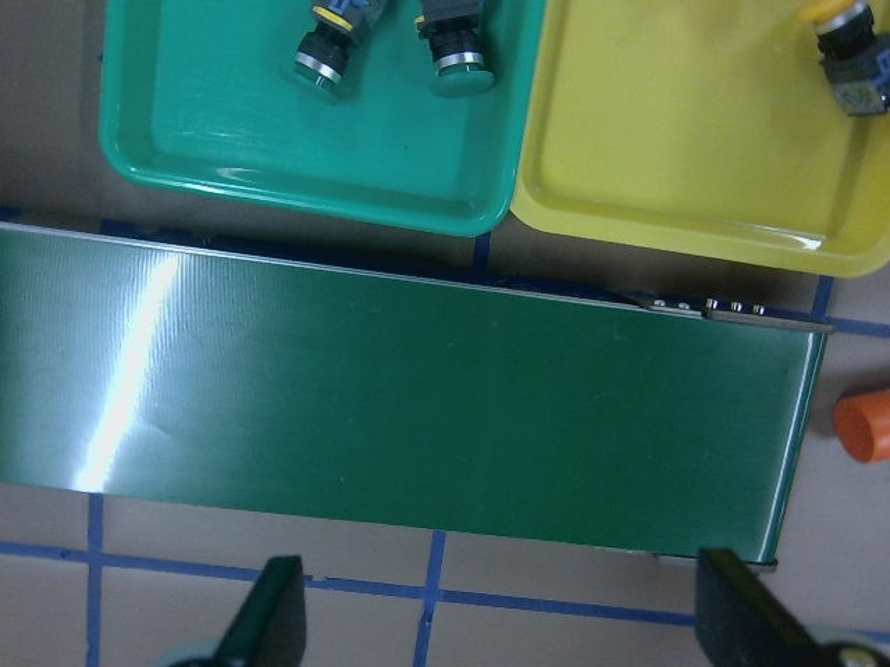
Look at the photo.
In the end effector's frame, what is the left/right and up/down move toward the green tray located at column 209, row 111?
left by 0.162m and up by 0.168m

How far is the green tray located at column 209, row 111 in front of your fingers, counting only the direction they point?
0.263m

